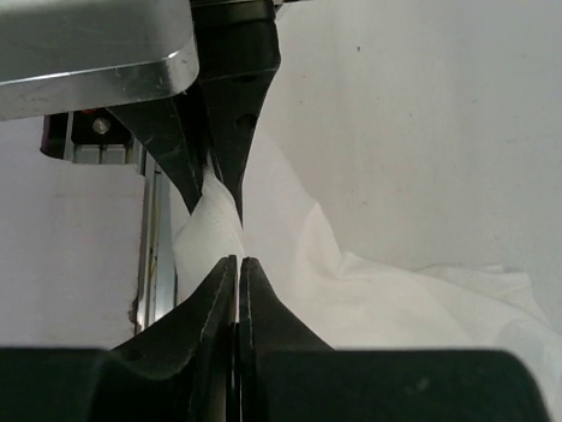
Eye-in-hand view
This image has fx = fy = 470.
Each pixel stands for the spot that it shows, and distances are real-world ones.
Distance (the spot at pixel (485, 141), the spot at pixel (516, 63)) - 4.7 inches
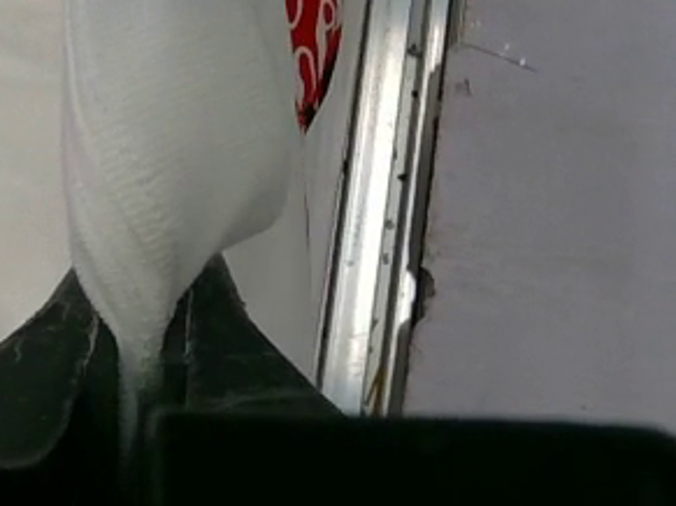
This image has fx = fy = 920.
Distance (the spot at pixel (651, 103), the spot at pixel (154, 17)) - 15.7 inches
